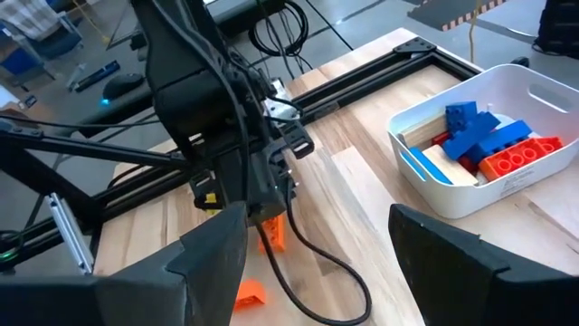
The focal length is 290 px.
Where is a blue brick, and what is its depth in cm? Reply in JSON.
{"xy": [461, 111], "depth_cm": 38.2}
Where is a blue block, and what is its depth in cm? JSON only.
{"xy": [457, 145], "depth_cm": 36.3}
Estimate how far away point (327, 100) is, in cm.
59.6
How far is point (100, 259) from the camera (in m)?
0.515
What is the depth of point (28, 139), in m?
0.439
